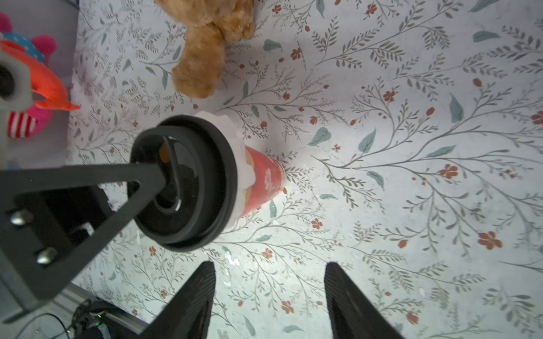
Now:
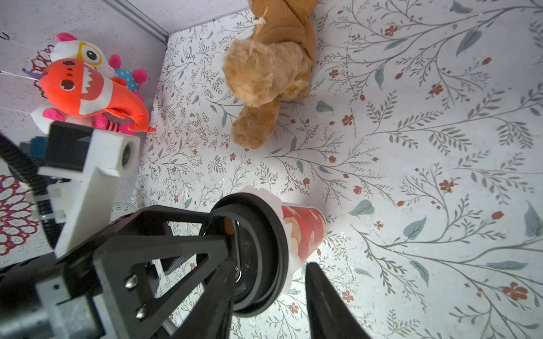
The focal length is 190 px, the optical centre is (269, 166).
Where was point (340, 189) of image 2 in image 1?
[298, 123]
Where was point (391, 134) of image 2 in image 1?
[337, 59]
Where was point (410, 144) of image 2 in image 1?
[355, 65]
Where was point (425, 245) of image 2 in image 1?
[378, 154]
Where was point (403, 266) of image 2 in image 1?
[361, 179]
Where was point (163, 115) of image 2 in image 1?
[87, 90]
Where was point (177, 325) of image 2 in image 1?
[144, 319]
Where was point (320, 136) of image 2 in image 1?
[271, 75]
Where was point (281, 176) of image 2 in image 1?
[237, 126]
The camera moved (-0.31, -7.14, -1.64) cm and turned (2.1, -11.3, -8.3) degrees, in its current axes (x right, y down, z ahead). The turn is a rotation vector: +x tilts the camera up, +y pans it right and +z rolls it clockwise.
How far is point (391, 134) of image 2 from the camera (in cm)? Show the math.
Same point in image 1: (337, 59)
Lens distortion: small, but non-square pixels can throw off triangulation
Depth ≈ 26.4 cm
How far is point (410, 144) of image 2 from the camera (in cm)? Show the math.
Same point in image 1: (355, 65)
Lens distortion: small, but non-square pixels can throw off triangulation
Depth ≈ 25.1 cm
